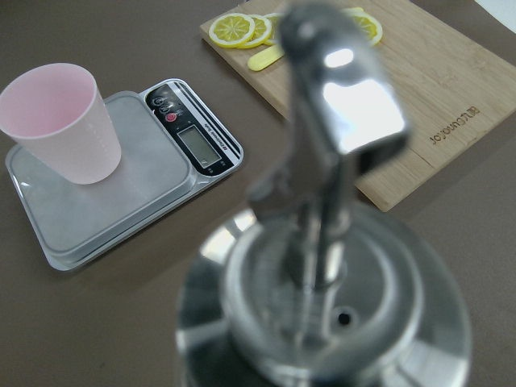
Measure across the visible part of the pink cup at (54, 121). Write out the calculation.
True size ≈ 9.8 cm
Opposite edges: (33, 69), (79, 183)
Size in the image = √((79 - 33)² + (183 - 69)²) = 123 px
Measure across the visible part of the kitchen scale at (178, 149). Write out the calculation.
True size ≈ 19.8 cm
Opposite edges: (28, 216), (216, 118)
Size in the image = √((216 - 28)² + (216 - 118)²) = 212 px
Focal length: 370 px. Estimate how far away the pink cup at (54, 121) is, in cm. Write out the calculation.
Depth = focal length · true size / size in the image = 370 · 9.8 / 123 = 29.5 cm
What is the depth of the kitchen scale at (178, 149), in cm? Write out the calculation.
Depth = focal length · true size / size in the image = 370 · 19.8 / 212 = 34.6 cm
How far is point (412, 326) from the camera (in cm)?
13.6
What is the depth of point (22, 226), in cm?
36.6
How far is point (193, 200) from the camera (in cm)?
37.2
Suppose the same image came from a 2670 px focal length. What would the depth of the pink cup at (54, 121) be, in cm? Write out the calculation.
Depth = focal length · true size / size in the image = 2670 · 9.8 / 123 = 212.7 cm
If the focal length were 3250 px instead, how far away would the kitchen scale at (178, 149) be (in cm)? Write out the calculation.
Depth = focal length · true size / size in the image = 3250 · 19.8 / 212 = 303.5 cm
